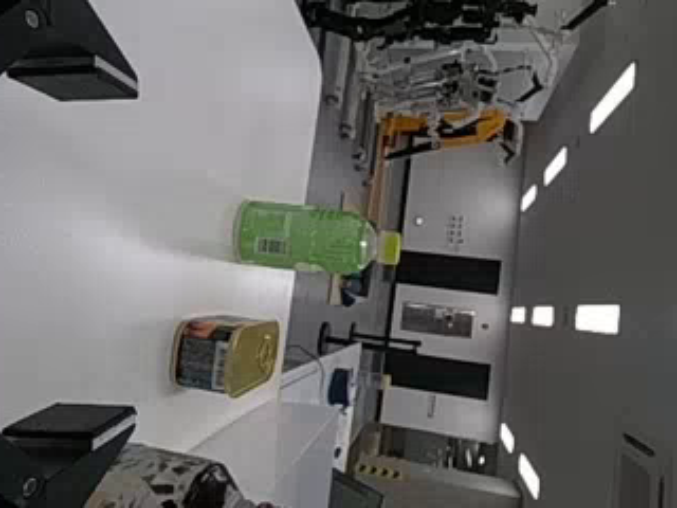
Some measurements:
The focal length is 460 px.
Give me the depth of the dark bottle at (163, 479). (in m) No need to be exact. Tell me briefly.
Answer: 0.2m or so.
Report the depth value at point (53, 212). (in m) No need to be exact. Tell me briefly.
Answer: Estimated at 0.2m.
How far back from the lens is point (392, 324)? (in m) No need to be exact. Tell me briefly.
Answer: I'd say 9.8m.
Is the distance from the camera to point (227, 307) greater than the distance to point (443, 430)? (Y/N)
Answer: N
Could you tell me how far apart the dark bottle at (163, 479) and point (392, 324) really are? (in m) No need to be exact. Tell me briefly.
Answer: 9.8m
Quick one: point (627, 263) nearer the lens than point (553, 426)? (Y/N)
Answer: Y
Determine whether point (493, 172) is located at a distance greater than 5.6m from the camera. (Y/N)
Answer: Y
